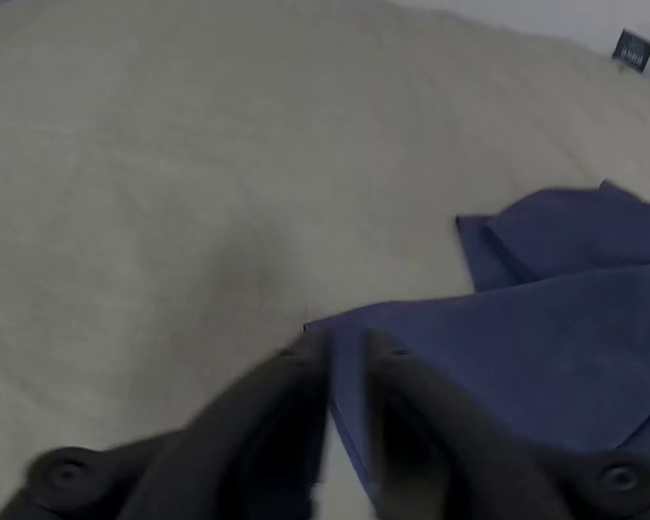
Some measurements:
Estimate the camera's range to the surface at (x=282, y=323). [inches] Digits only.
8.2
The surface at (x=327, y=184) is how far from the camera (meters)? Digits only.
0.278
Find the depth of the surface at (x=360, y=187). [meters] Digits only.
0.281
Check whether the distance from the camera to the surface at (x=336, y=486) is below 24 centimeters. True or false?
True
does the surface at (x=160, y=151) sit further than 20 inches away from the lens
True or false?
False
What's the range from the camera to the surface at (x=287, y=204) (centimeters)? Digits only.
26.0
